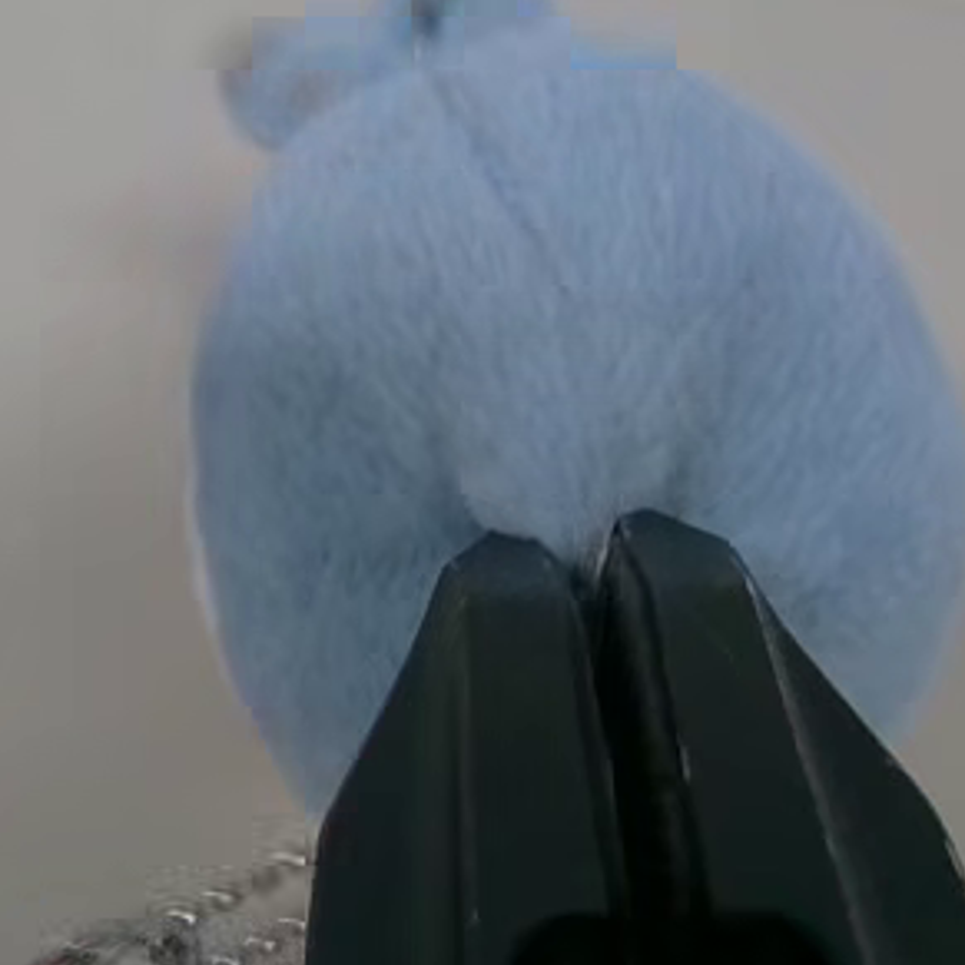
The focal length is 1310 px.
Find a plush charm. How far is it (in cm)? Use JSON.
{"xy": [548, 293], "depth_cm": 10.0}
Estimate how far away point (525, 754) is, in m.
0.067
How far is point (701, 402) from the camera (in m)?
0.102
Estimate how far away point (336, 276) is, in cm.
10.6
